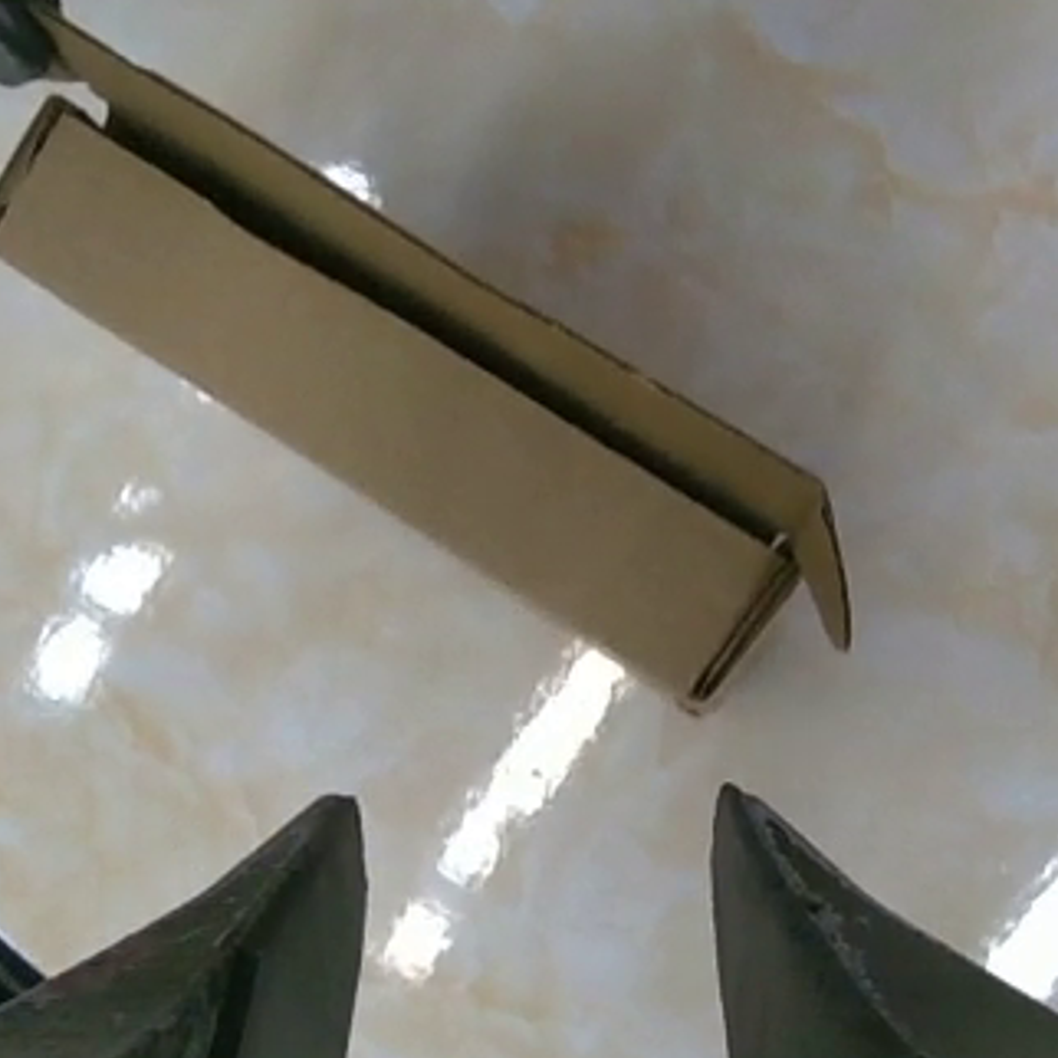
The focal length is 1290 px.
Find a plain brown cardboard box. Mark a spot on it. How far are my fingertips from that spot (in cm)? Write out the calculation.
Where the fingertips would meet: at (539, 820), depth ≈ 14.9 cm
Plain brown cardboard box: at (464, 412), depth ≈ 18.0 cm
Ahead = object depth - fingertip depth = 18.0 - 14.9 = 3.1 cm
Right of the fingertips ≈ -1.1 cm
Down from the fingertips ≈ -5.3 cm
Distance = sqrt(ahead^2 + right^2 + down^2) = sqrt(3.1^2 + (-1.1)^2 + (-5.3)^2) = 6.2 cm
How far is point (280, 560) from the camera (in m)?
0.284
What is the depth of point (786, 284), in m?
0.255
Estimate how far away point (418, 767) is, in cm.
28.0
